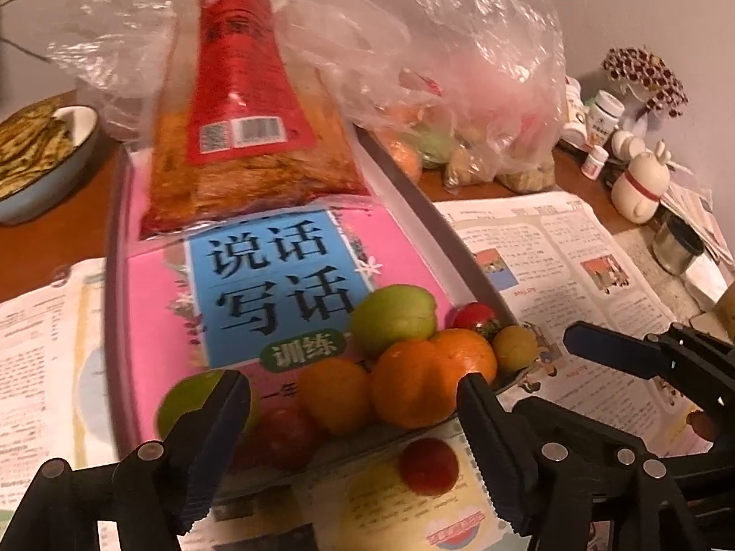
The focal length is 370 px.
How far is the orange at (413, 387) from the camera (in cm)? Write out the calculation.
Real size: about 4.0 cm
Opposite edges: (404, 428), (425, 340)
Size in the image = sqrt((425 - 404)^2 + (428 - 340)^2) = 90 px
Depth = focal length * real size / size in the image = 370 * 4.0 / 90 = 16.4 cm
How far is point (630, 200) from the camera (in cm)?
37.1
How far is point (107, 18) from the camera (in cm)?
25.7
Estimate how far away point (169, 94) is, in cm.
24.5
